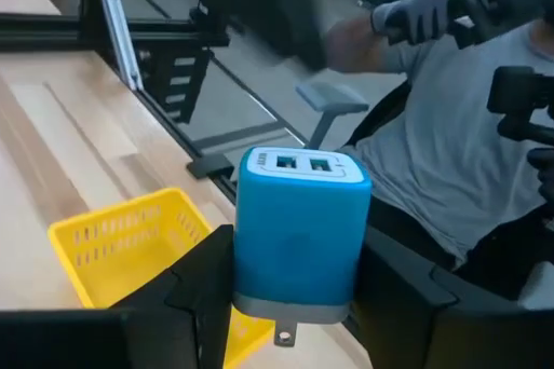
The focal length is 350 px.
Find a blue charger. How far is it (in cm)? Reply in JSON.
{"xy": [305, 187], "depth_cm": 8.1}
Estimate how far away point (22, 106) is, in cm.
40.9
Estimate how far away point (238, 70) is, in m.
2.683
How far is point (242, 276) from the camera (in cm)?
8.7
